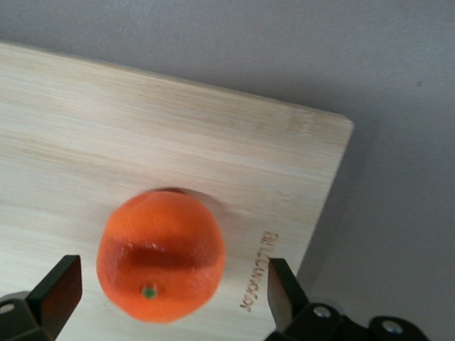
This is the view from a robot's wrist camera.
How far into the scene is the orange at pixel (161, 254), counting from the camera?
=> approx. 0.164 metres
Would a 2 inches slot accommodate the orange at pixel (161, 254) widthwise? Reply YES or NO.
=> NO
